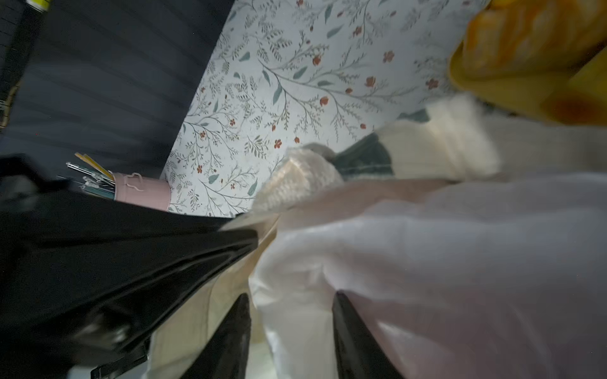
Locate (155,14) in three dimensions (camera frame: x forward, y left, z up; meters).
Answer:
(0.435, 0.282, 0.329)

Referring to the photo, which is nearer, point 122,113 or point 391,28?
point 391,28

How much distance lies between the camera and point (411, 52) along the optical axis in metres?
0.30

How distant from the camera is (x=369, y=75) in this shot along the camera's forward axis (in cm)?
32.3

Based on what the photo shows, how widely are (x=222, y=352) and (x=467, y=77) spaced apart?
0.34m

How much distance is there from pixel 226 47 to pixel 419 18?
387mm

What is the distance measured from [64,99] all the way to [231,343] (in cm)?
55.4

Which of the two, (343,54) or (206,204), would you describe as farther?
(206,204)

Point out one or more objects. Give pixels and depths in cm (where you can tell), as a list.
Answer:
- pink pencil cup (141, 193): 45.4 cm
- thin white plastic bag (443, 245)

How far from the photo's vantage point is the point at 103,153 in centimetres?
47.2

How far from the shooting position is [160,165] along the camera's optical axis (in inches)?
22.53

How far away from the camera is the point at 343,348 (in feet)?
0.25

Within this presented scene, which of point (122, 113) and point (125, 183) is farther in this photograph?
point (122, 113)

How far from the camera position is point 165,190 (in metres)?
0.51

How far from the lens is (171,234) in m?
0.09

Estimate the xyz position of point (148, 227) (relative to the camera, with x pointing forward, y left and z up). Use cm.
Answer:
(8.5, 5.8, -1.6)

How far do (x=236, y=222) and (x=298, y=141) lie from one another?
0.28 m

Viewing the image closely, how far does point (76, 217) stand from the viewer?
0.08 m
